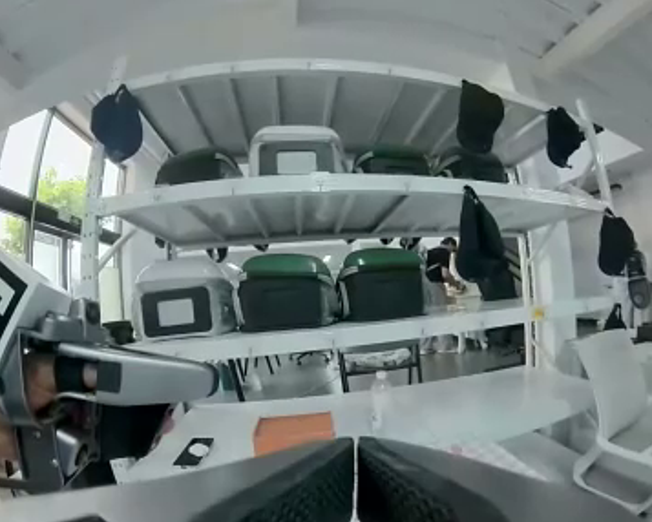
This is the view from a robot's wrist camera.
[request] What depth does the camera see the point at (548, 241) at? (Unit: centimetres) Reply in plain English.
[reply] Maybe 130.8 cm.
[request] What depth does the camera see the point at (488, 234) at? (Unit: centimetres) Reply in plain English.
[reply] Maybe 70.4 cm.
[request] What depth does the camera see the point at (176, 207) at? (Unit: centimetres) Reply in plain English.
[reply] Maybe 76.4 cm.
